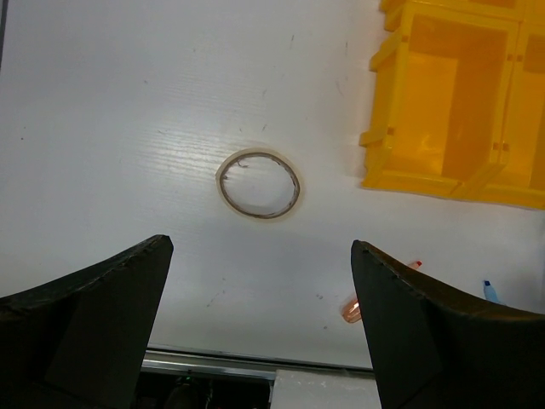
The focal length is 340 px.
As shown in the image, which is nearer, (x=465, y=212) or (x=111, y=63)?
(x=111, y=63)

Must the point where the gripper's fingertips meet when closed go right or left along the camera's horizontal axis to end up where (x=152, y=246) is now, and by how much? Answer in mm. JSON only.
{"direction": "left", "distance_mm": 41}

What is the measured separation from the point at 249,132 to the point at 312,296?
8.27 inches

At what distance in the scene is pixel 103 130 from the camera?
0.370 m

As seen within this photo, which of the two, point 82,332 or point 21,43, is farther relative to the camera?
point 21,43

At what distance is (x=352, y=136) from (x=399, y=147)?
60 mm

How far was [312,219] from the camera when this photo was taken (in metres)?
0.400

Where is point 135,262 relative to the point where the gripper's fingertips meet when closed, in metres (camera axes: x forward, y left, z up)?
(-0.035, 0.041, -0.002)

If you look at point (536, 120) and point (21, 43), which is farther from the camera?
point (536, 120)

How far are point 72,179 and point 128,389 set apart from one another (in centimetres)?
32.8

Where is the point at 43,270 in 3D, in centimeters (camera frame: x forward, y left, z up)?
(37.5, 25.9, -7.1)

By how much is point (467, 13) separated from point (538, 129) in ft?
0.646

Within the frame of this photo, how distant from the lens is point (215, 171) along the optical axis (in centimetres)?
38.5

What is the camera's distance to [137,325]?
0.379ft

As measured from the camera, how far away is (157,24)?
0.367 meters

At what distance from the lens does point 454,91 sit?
400mm

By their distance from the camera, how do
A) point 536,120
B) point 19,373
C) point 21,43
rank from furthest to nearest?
1. point 536,120
2. point 21,43
3. point 19,373

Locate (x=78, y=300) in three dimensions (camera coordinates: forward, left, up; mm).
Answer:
(81, 47, -23)

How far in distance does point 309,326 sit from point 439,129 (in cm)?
28.7

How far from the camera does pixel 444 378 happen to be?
0.228 ft

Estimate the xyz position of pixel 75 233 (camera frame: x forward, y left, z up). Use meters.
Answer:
(0.376, 0.223, -0.030)

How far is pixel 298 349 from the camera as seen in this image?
1.347ft

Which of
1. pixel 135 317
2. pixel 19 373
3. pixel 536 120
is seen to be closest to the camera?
pixel 19 373

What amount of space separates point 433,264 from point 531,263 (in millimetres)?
135

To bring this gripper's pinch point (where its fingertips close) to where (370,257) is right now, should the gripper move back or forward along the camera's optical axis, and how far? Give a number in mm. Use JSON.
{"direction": "back", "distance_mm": 30}

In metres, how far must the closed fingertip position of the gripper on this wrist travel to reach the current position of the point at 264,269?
0.256

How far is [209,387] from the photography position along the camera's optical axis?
393 mm
